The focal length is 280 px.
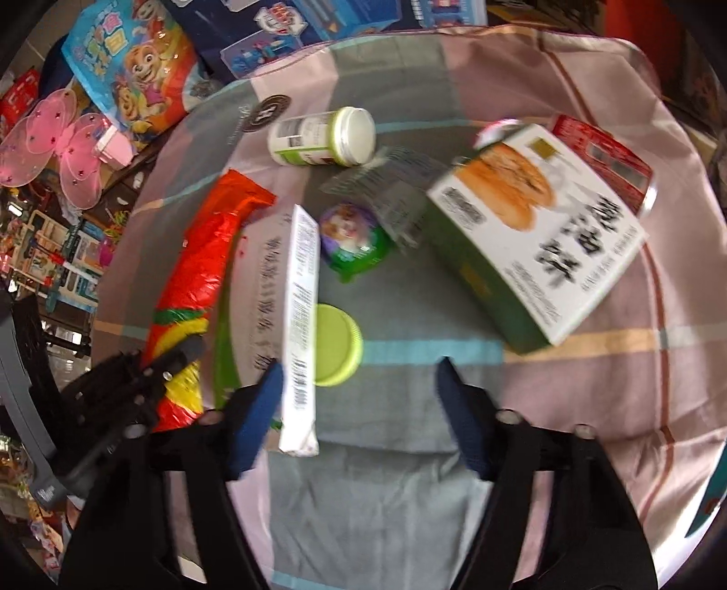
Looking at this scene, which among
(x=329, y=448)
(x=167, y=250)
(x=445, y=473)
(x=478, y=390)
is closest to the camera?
(x=478, y=390)

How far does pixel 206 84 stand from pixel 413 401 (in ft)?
2.154

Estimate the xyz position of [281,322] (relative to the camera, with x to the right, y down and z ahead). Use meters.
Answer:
(-0.045, 0.017, 0.155)

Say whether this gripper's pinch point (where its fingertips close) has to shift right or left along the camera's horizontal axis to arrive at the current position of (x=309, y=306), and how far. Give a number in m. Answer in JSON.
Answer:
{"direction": "left", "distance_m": 0.033}

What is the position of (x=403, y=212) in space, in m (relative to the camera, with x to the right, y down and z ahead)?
(0.029, -0.053, 0.179)

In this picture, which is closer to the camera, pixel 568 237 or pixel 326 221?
pixel 568 237

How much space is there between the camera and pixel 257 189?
238mm

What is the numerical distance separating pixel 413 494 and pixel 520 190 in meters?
0.186

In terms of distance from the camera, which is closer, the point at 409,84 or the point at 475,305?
the point at 475,305

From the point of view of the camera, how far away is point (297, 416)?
0.148 meters

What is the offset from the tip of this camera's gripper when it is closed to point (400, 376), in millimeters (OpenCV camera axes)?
(25, 17, 42)

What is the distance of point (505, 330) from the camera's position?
0.146m

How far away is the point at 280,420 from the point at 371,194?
15.8 centimetres

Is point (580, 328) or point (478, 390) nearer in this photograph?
point (478, 390)

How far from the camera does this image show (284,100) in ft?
1.098

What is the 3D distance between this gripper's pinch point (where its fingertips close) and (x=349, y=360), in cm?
4.7

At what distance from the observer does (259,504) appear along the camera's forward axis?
0.164 metres

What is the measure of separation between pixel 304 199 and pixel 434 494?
0.255 meters

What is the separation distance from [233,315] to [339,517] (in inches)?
6.29

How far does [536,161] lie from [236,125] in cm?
42.7

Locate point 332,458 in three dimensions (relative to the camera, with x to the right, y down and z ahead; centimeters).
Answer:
(-1.8, 11.1, 16.3)

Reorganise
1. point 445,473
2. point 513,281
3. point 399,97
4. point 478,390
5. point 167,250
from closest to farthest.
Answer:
1. point 478,390
2. point 513,281
3. point 445,473
4. point 399,97
5. point 167,250

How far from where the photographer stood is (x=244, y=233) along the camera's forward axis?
0.198 metres

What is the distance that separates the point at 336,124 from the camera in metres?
0.194

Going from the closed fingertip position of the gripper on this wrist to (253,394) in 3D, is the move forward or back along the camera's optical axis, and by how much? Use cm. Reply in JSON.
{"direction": "back", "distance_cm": 4.1}

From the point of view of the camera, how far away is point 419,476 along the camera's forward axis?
0.143 meters

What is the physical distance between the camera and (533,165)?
119mm
